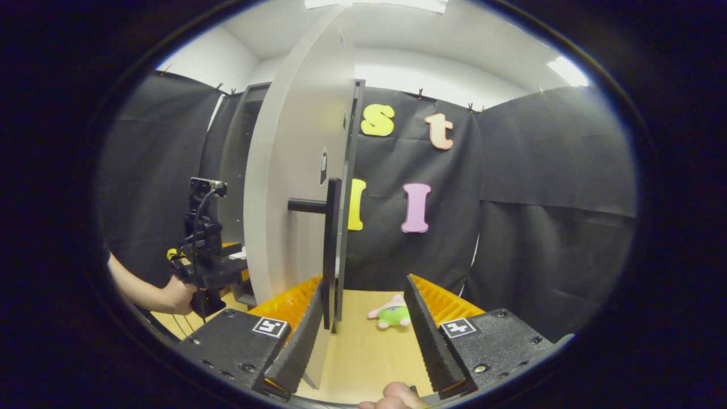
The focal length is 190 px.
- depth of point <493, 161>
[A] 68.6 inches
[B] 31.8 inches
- B
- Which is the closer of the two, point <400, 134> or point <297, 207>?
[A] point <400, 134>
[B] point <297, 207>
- B
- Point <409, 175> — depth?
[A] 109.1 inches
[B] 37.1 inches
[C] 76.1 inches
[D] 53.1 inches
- B
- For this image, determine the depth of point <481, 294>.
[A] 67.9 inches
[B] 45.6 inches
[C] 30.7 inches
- C
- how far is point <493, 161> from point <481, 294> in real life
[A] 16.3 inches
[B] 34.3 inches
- B
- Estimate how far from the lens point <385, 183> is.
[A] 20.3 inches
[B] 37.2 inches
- B
